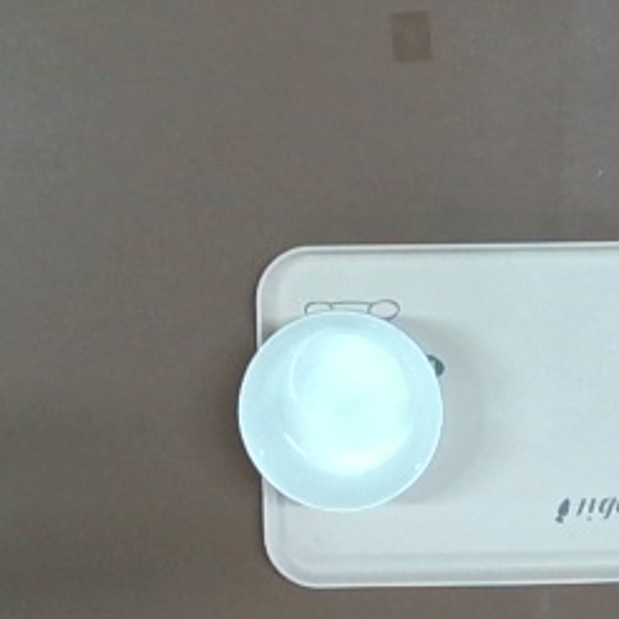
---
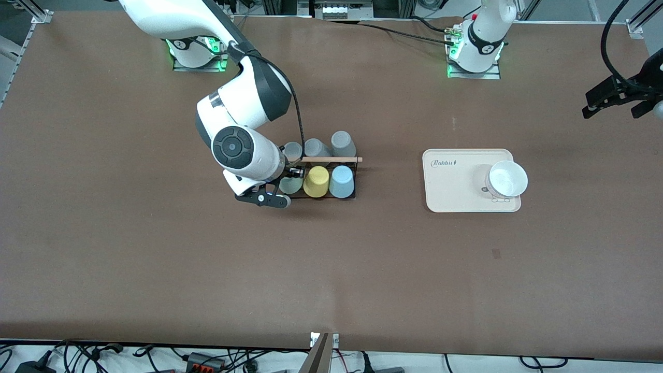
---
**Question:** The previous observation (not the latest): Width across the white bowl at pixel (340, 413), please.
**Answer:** Maybe 11.9 centimetres.

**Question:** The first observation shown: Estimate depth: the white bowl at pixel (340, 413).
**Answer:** Approximately 60.9 centimetres.

